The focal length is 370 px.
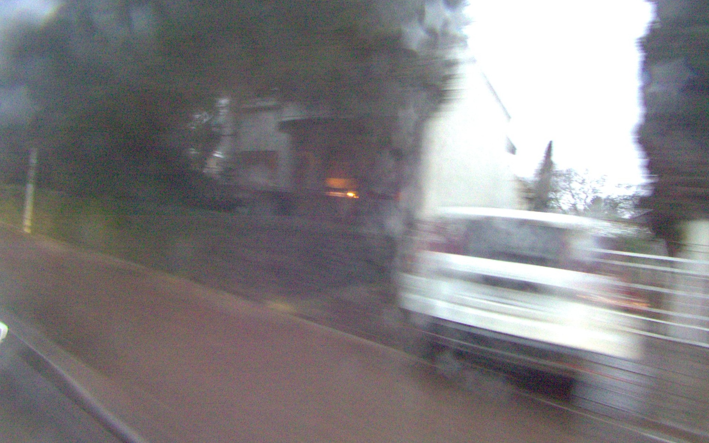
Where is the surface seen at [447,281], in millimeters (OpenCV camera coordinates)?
(856, 529, 3398)

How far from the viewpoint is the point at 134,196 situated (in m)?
7.60

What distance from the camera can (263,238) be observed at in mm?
5256

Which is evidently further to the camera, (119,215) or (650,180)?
(119,215)

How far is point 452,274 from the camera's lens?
3.36 m

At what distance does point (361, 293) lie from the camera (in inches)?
275

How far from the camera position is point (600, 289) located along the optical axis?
9.62 feet

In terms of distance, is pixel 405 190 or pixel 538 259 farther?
pixel 405 190

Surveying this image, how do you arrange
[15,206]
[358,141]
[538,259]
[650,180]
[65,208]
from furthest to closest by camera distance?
[15,206], [65,208], [650,180], [358,141], [538,259]

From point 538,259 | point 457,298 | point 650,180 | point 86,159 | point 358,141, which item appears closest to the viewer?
point 538,259

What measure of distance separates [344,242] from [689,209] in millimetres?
5596

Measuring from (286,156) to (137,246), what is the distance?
5.79m

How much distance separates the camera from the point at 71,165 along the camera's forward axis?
338 inches

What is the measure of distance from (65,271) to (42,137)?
3.74 m

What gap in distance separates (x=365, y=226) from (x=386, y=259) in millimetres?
866

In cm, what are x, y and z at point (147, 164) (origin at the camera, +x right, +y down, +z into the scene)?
(-390, -103, 702)

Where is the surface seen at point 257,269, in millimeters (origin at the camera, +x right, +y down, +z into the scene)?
(-1387, 657, 5290)

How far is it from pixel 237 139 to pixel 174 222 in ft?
6.05

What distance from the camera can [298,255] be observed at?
550 centimetres

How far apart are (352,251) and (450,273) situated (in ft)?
11.6

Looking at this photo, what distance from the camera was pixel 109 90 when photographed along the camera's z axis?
550 centimetres

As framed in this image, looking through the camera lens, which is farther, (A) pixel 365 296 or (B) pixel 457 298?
(A) pixel 365 296

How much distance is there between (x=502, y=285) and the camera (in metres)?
3.14
